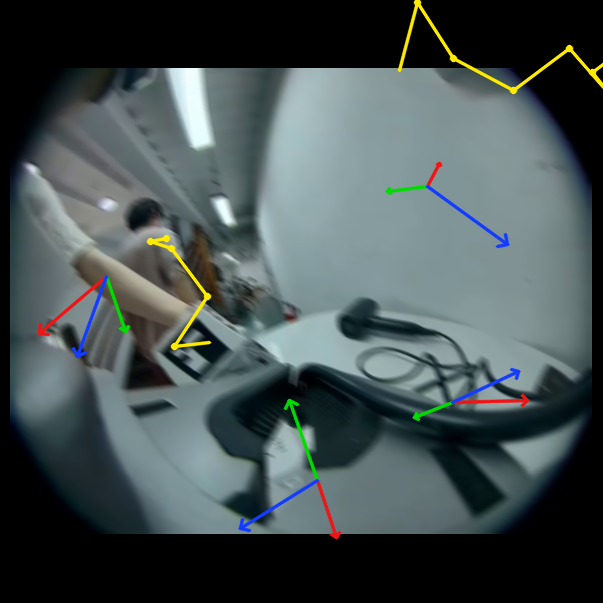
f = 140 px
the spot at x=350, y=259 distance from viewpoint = 55 cm
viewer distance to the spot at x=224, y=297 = 277 cm
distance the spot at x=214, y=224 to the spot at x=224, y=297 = 177 cm
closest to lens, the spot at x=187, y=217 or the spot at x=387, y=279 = The spot at x=387, y=279
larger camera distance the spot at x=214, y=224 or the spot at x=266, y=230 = The spot at x=214, y=224
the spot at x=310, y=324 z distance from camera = 46 cm
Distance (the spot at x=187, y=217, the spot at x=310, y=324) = 278 cm
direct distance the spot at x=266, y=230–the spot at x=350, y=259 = 187 cm
